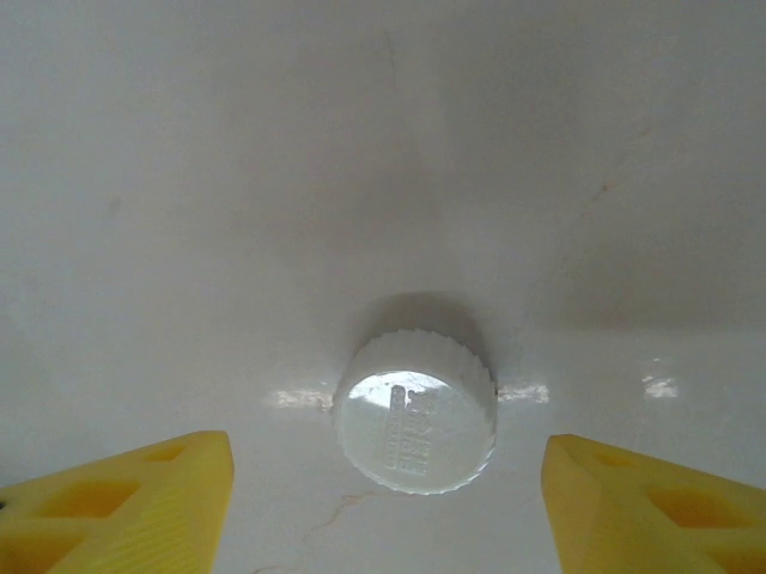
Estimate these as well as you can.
How far left/right must the TCP travel to sit in line with the white cap?
Answer: right by 7 millimeters
What is the depth gap between the gripper fingertips and the white cap, along the approach direction only?
Answer: ~19 millimeters
